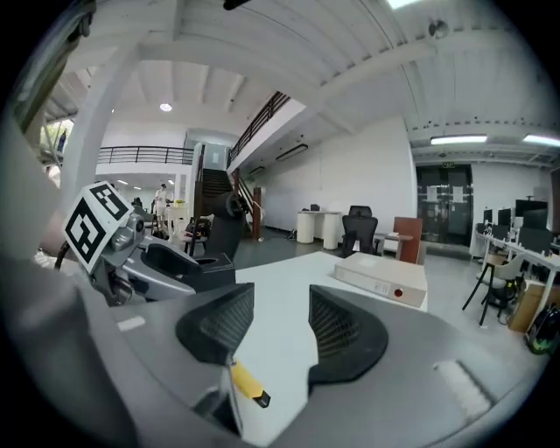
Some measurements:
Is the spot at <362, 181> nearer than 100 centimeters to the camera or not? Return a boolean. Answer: false
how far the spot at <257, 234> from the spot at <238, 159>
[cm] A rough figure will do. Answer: 292
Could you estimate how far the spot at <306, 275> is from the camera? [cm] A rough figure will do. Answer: 50
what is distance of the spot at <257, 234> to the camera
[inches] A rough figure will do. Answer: 132
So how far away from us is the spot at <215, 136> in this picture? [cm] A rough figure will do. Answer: 601
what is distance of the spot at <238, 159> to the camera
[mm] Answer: 4364
